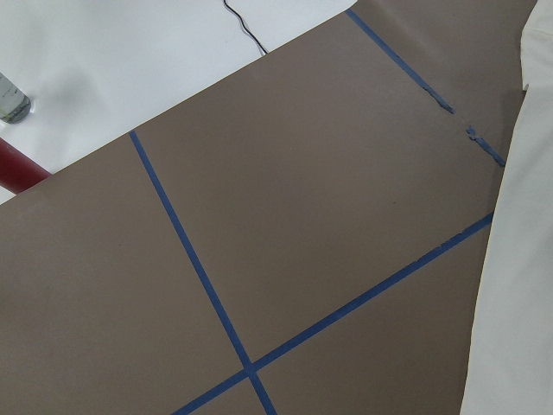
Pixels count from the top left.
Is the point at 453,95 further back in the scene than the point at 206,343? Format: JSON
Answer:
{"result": true}
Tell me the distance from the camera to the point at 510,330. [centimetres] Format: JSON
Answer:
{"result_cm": 43.6}
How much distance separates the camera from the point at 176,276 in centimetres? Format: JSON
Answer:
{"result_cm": 52.0}
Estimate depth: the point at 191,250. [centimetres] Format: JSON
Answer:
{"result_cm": 53.2}
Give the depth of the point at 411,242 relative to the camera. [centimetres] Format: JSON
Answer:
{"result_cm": 49.1}
